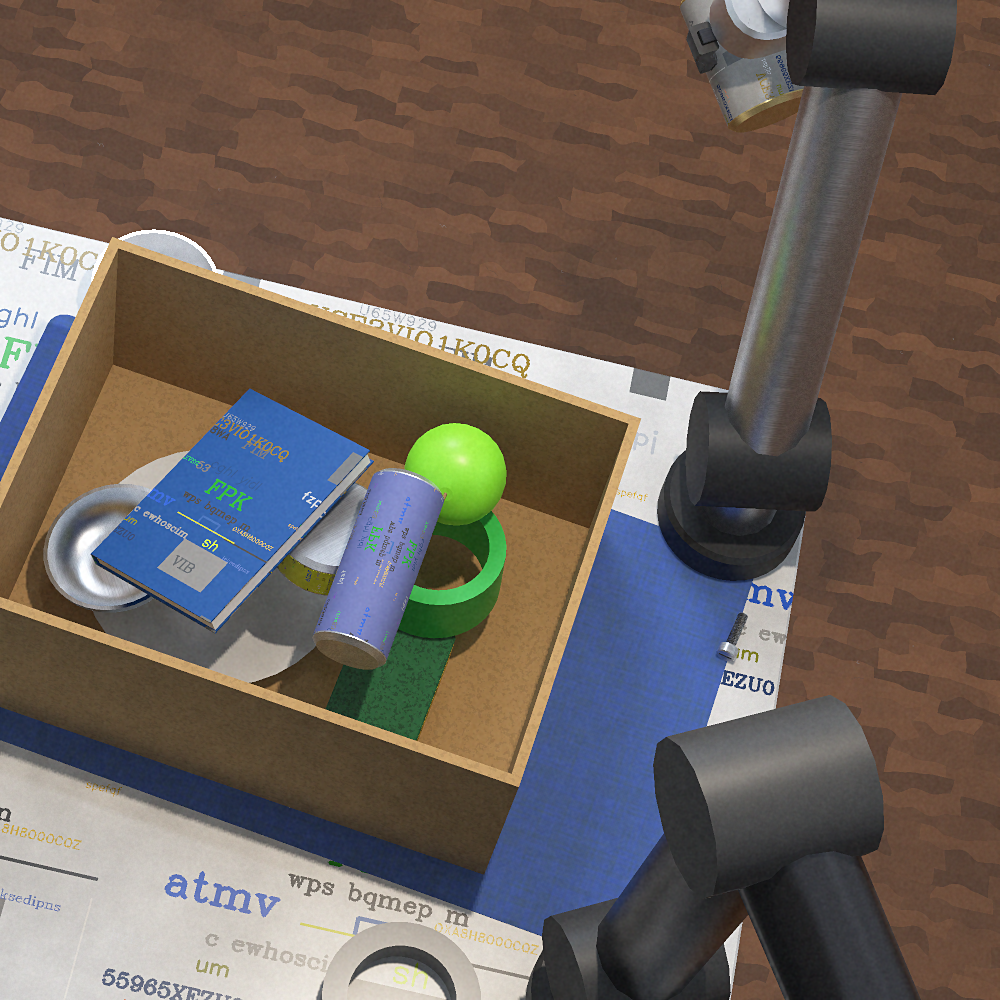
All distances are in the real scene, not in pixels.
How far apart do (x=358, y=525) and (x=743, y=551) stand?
33.7 cm

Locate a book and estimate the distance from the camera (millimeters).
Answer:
(232, 509), 2020 millimeters

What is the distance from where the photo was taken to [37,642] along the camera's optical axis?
194.8 cm

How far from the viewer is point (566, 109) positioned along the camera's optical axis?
10.919ft

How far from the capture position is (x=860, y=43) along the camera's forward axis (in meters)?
1.82

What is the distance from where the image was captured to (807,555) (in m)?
3.10

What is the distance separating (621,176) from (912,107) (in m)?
0.38

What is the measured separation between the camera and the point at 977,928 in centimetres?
293.3

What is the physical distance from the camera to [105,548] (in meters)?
2.02

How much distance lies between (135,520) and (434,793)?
0.29 meters

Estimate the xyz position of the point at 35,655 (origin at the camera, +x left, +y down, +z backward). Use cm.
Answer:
(31.7, 10.6, -196.8)

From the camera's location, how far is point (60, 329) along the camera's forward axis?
2.21m

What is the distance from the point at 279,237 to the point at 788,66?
4.523 ft

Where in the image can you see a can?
(378, 569)

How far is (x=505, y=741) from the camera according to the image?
2107mm

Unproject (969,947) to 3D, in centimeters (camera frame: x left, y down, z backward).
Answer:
(-47.6, 45.4, -292.2)

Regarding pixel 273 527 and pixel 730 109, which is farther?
pixel 730 109

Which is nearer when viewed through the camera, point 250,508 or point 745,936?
point 250,508

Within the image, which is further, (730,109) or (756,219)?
(756,219)
